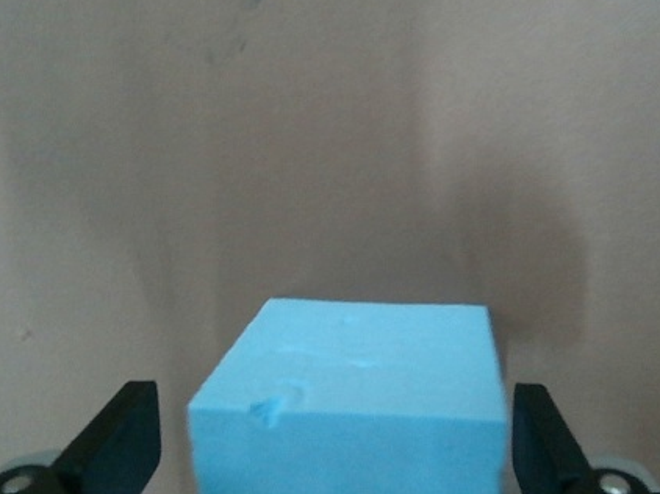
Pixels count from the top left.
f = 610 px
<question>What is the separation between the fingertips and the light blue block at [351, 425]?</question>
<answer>Roughly 6.0 cm.</answer>
